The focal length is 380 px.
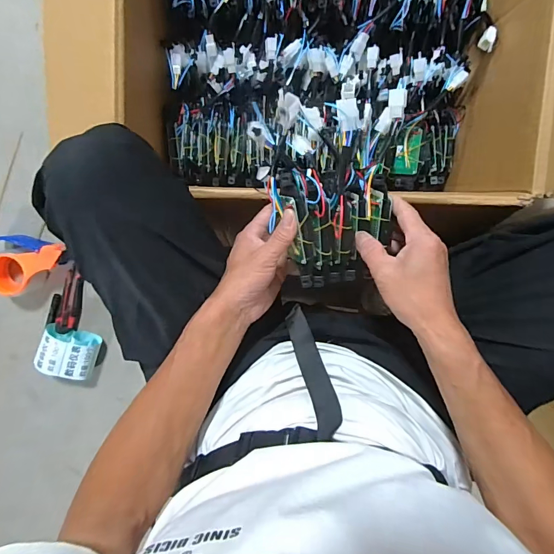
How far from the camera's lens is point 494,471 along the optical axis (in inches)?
14.49

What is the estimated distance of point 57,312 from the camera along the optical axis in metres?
0.83

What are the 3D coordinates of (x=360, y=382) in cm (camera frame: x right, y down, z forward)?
(8.9, 11.1, 42.6)

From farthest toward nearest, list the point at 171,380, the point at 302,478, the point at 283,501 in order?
1. the point at 171,380
2. the point at 302,478
3. the point at 283,501

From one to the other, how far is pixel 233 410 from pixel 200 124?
42.6 centimetres

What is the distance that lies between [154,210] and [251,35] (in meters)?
0.42

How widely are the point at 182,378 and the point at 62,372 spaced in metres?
0.54

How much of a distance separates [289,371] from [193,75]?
0.50m

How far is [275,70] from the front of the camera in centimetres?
59.6

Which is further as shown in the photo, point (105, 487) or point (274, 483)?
point (105, 487)

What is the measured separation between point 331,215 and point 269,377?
19.3cm

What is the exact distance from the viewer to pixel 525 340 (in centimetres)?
37.9

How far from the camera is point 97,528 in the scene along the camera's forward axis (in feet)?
1.19

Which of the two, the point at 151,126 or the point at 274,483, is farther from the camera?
the point at 151,126

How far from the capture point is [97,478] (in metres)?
0.38

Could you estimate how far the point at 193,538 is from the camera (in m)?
0.26

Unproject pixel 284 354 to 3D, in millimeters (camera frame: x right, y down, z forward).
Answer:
(8, 88, 455)

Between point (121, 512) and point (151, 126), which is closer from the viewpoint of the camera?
point (121, 512)

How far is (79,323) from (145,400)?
526 millimetres

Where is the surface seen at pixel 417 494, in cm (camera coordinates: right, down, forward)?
(10.5, 16.2, 30.7)

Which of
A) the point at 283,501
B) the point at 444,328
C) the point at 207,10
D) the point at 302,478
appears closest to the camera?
the point at 283,501

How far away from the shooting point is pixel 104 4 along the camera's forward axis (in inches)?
16.77

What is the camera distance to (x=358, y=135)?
1.482 ft
